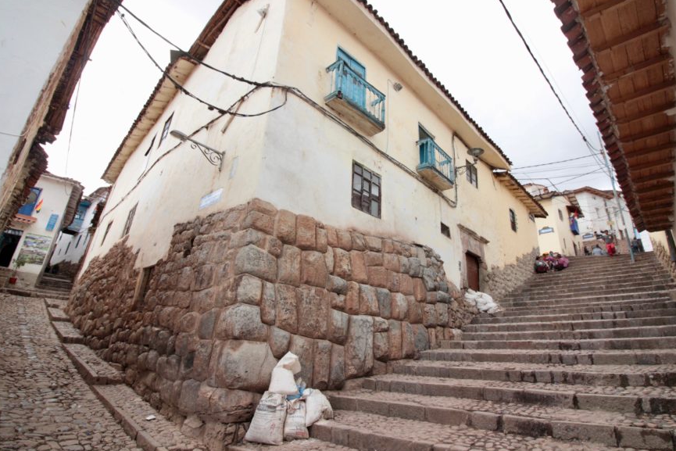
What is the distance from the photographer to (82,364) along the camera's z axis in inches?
231

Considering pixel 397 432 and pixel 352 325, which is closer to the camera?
pixel 397 432

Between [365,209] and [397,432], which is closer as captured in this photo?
[397,432]

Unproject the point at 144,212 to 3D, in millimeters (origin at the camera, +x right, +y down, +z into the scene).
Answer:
(-4268, -291, 7953)

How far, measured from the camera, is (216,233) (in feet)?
15.5

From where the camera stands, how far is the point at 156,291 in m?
5.58

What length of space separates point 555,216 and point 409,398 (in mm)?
21136

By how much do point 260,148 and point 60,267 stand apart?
27289 mm

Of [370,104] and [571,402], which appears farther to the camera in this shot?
[370,104]

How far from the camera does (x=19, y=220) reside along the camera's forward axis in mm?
18348

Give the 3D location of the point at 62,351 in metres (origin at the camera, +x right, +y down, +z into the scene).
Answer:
(-5.32, 2.42, 7.13)

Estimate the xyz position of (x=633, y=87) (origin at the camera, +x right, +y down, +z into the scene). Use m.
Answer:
(3.10, -1.44, 3.45)

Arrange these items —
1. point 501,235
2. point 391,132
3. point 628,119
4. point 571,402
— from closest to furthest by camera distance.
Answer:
point 571,402
point 628,119
point 391,132
point 501,235

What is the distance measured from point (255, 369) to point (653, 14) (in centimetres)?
501

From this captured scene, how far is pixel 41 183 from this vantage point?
19416 millimetres

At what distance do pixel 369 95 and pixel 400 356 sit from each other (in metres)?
4.92

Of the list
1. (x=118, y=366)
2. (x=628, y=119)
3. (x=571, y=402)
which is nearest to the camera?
(x=571, y=402)

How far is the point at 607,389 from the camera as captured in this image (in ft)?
11.1

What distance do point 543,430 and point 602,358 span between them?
199cm

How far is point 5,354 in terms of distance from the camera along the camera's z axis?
613cm

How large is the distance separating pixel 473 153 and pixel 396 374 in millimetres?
6751

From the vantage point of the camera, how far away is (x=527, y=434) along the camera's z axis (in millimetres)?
2948

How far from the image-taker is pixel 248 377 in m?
3.77
